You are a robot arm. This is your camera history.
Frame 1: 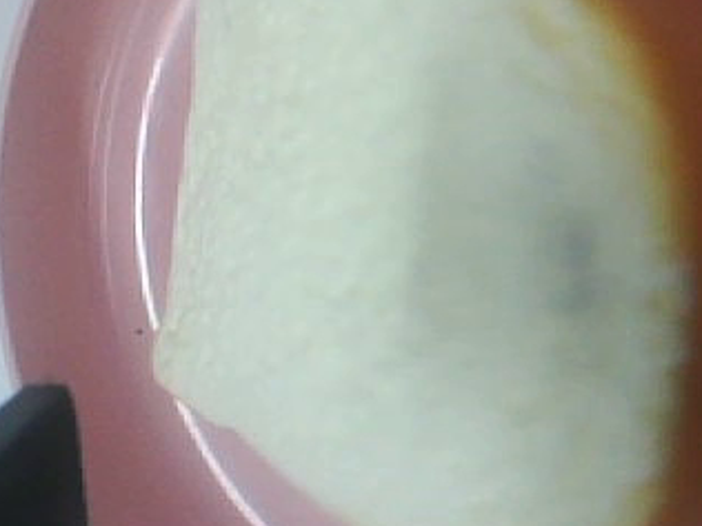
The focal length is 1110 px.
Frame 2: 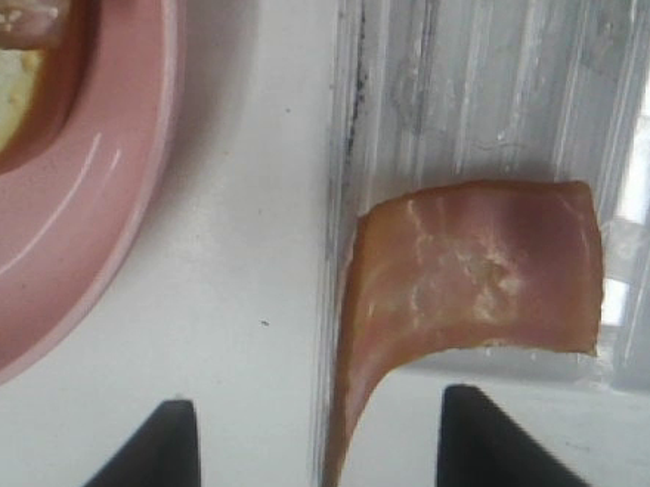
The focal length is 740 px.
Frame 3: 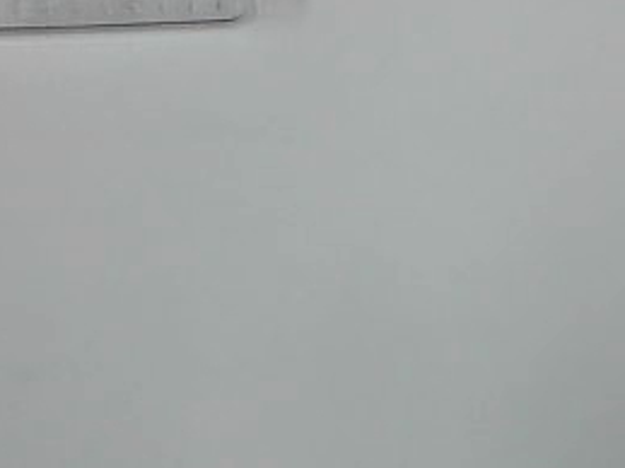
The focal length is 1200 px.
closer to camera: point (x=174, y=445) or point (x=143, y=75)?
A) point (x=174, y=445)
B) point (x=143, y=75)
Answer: A
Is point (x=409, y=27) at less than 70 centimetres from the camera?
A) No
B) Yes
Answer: B
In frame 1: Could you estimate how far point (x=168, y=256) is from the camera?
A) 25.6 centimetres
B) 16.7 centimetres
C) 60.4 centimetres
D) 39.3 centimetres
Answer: A
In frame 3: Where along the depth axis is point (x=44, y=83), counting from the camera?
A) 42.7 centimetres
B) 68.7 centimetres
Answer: A
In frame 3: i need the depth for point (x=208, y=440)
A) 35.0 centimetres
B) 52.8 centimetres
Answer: A
